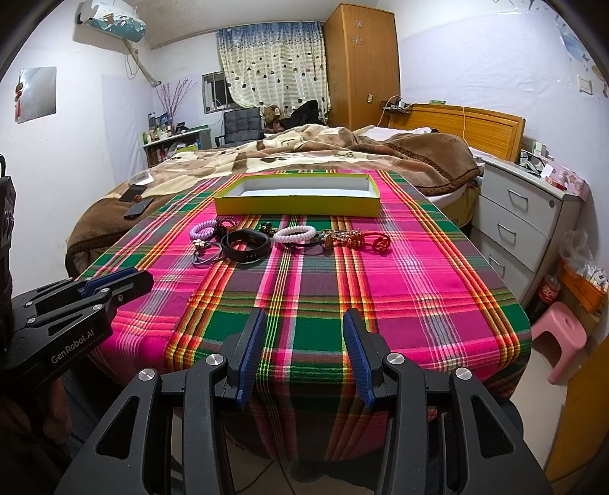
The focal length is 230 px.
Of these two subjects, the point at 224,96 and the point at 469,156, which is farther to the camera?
the point at 224,96

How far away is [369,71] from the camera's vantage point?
5.417 feet

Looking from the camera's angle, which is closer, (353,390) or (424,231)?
(353,390)

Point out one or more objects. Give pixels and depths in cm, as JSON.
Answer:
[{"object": "plaid-covered worktop", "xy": [419, 289], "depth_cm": 21.3}, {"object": "red-and-gold charm", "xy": [356, 238], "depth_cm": 28.7}, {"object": "shallow yellow box", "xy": [297, 206], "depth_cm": 36.7}]

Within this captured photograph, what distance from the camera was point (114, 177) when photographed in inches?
60.46

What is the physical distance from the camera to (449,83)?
43.57 inches

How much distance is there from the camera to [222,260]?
276mm

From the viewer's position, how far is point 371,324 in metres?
0.185

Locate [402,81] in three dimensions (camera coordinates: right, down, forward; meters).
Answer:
(0.972, -1.707, 1.673)

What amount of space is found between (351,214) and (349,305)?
0.196 metres

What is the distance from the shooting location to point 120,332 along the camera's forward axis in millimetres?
171

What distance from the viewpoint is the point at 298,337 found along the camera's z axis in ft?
0.580

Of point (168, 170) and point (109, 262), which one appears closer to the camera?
point (109, 262)

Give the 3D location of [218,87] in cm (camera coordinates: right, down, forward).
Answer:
(-104.6, -206.8, 220.8)

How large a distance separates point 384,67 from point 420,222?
7.487 ft

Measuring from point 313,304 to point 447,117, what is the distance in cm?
173.1

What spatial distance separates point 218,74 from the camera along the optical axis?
209.9 centimetres

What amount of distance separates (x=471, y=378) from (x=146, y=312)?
26.5 cm
